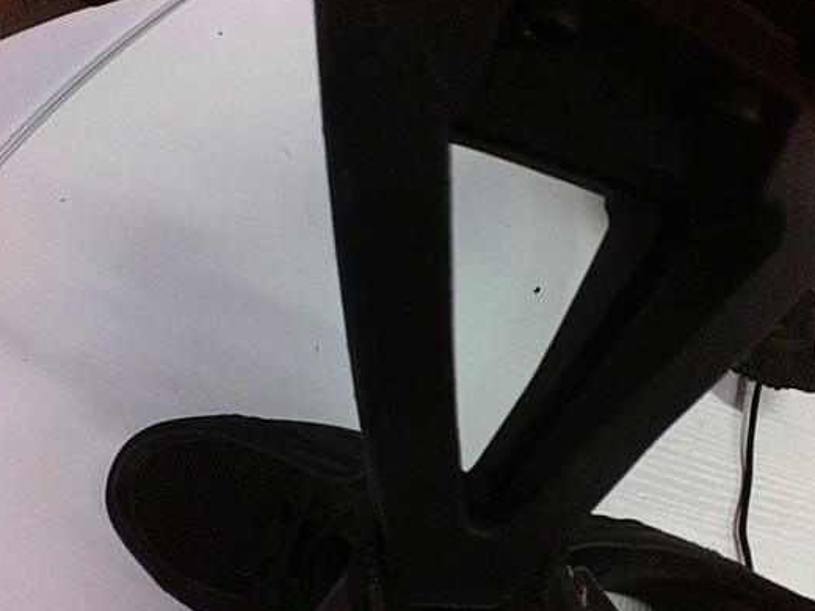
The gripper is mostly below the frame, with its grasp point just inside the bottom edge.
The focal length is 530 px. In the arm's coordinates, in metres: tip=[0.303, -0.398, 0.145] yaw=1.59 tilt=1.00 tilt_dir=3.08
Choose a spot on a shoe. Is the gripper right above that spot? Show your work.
Shoe: pixel (240, 511)
Spot straight below the gripper: (474, 587)
Gap right in the picture ≈ -0.068 m
Gap up in the picture ≈ 0.023 m
Picture right, in the arm's axes = (cos(yaw), sin(yaw)) = (cos(1.59), sin(1.59)) = (-0.019, 1.000)
Picture up, in the arm's axes = (-sin(yaw), cos(yaw)) = (-1.000, -0.019)
Move = gap right × picture right + gap up × picture up = -0.068 × (-0.019, 1.000) + 0.023 × (-1.000, -0.019) = (-0.022, -0.068) m
Target = tip + move = (0.303, -0.398) + (-0.022, -0.068) = (0.281, -0.466) m
Length of the move = √((-0.022)² + (-0.068)²) = 0.071 m
Lined up (within 0.02 m)? 0.071 ≥ 0.02, so no
